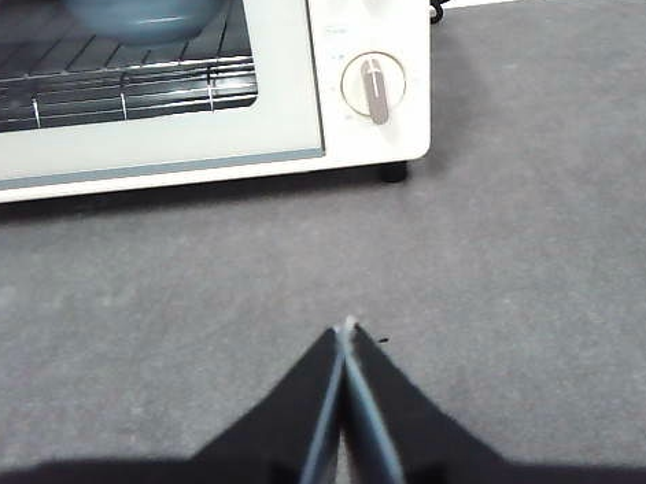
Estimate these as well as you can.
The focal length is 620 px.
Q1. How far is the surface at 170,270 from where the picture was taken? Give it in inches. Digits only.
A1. 13.7

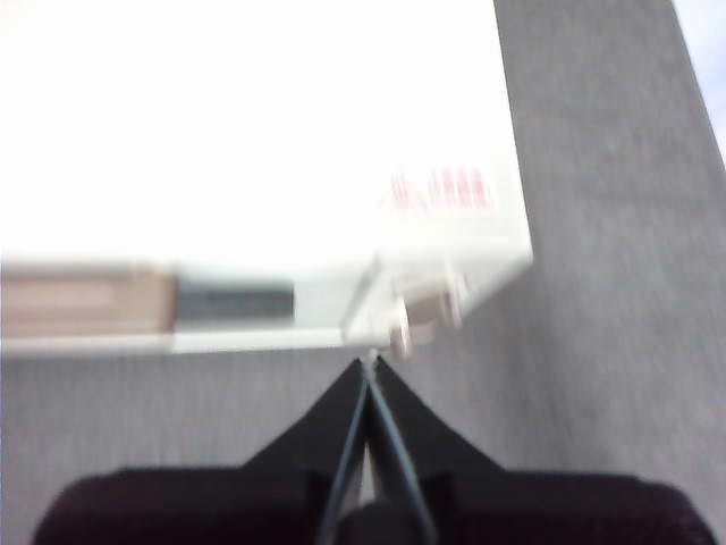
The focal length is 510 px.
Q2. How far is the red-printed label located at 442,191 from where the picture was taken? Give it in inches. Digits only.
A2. 8.2

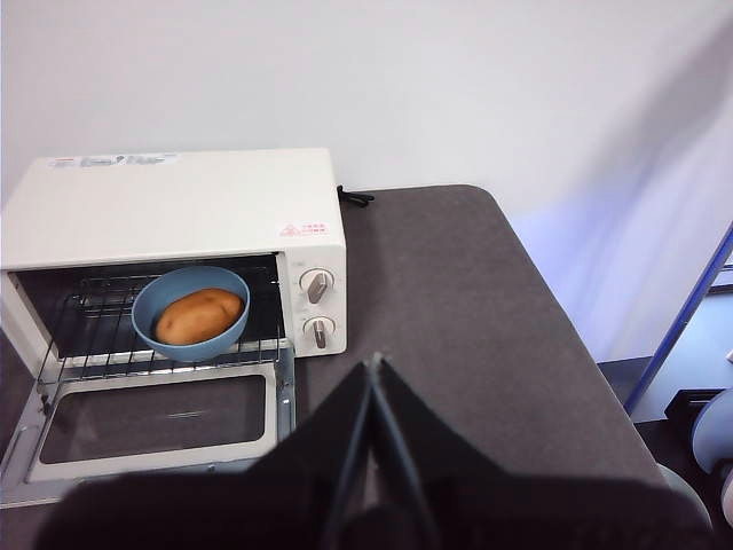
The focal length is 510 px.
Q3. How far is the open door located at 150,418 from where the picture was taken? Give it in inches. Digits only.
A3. 23.5

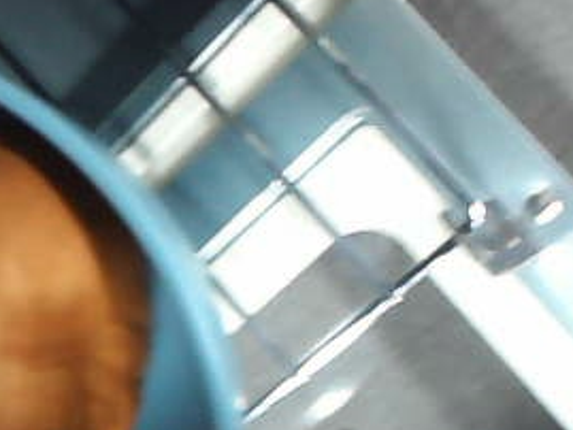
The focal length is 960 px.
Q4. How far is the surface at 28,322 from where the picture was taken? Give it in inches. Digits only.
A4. 4.8

